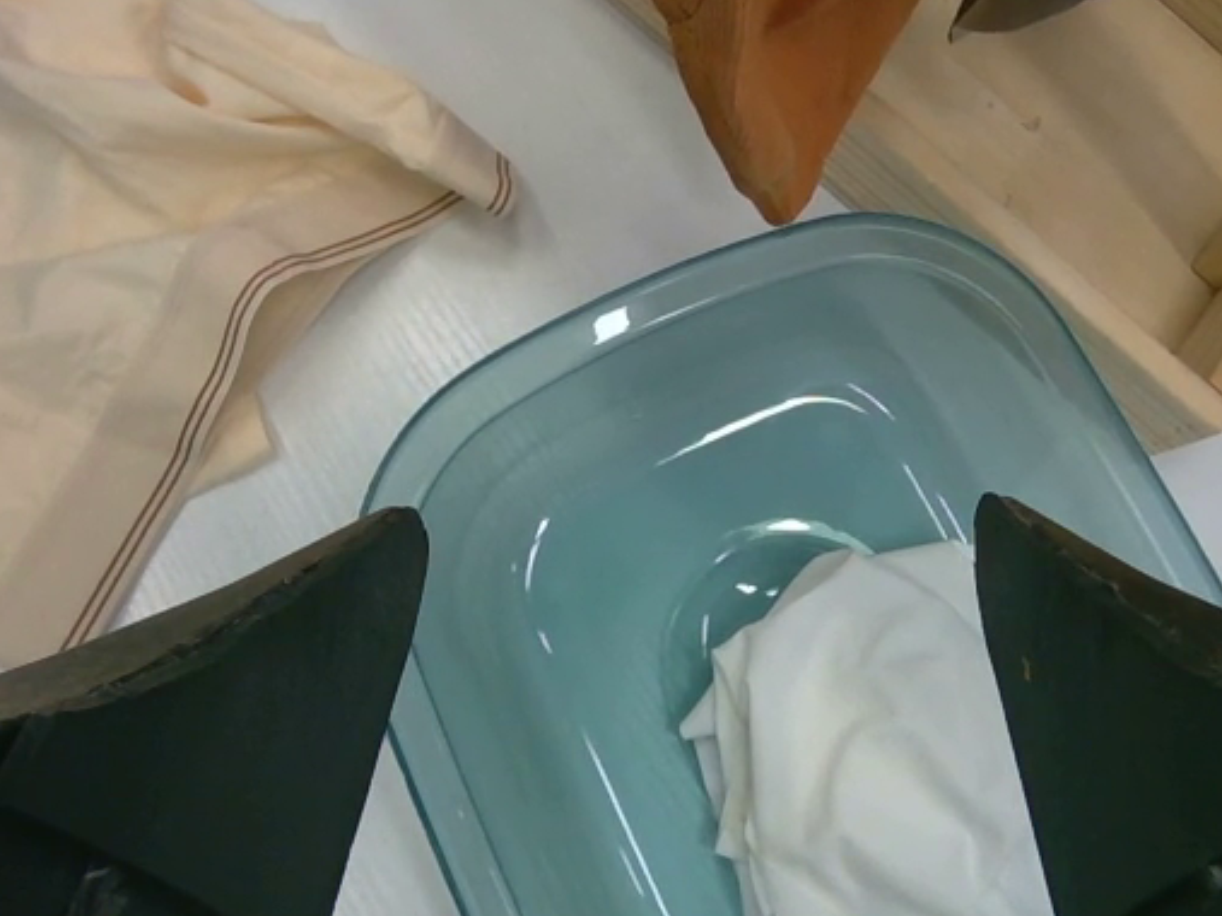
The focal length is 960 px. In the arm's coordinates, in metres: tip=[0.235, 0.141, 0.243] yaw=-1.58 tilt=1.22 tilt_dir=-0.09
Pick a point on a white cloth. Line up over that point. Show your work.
White cloth: pixel (852, 736)
Spot straight below the gripper: (581, 646)
Offset right in the picture ≈ 0.089 m
Offset up in the picture ≈ -0.031 m
Picture right, in the arm's axes = (cos(yaw), sin(yaw)) = (cos(-1.58), sin(-1.58)) = (-0.009, -1.000)
Picture up, in the arm's axes = (-sin(yaw), cos(yaw)) = (1.000, -0.009)
Move = offset right · picture right + offset up · picture up = 0.089 · (-0.009, -1.000) + (-0.031) · (1.000, -0.009) = (-0.032, -0.089) m
Target = tip + move = (0.235, 0.141) + (-0.032, -0.089) = (0.203, 0.052) m
Length of the move = √((-0.032)² + (-0.089)²) = 0.095 m
Lined up already (within 0.02 m)? 0.095 ≥ 0.02, so no
